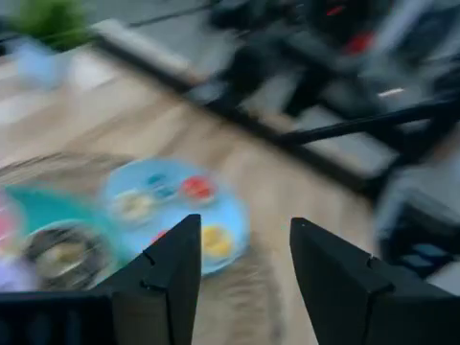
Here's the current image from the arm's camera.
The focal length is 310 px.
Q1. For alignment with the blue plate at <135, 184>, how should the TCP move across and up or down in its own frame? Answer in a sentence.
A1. To line the gripper up with the blue plate at <135, 184> in its own frame, it should move 12.3 centimeters to the left and 9.3 centimeters down.

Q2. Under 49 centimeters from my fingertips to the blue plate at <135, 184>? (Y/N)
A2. Y

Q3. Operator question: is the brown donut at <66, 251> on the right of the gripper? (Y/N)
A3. N

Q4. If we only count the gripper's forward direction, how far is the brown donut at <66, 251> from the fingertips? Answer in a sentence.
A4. Along where the gripper points, the separation between its tips and the brown donut at <66, 251> is 13.7 centimeters.

